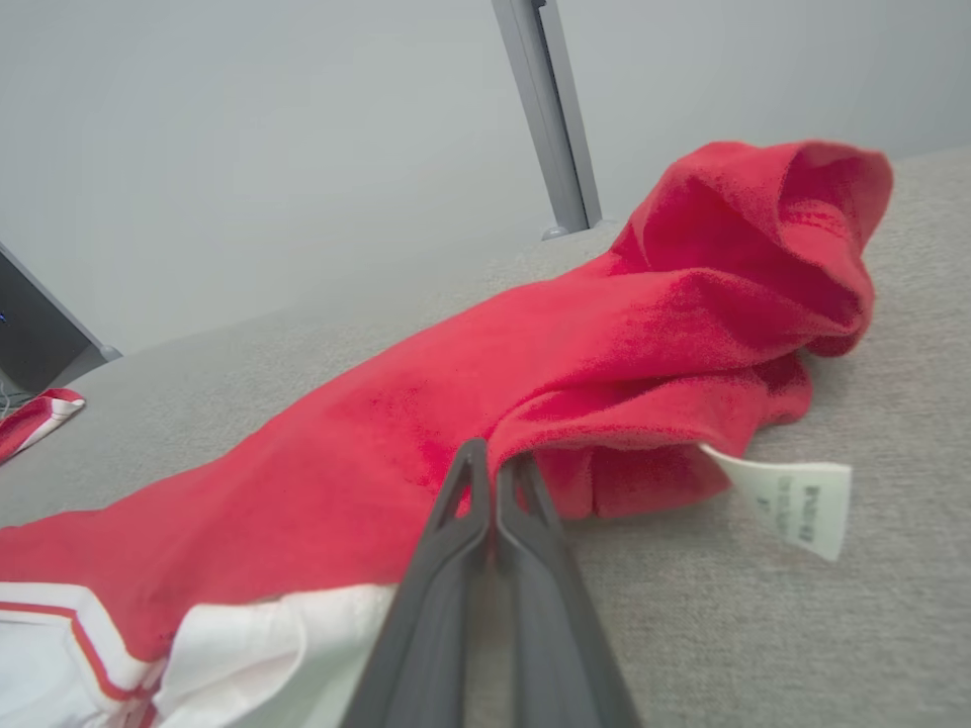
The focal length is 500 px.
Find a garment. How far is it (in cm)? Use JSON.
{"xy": [624, 362], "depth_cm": 12.6}
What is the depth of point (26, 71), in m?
0.654
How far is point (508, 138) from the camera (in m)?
0.590
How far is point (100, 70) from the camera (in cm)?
63.5
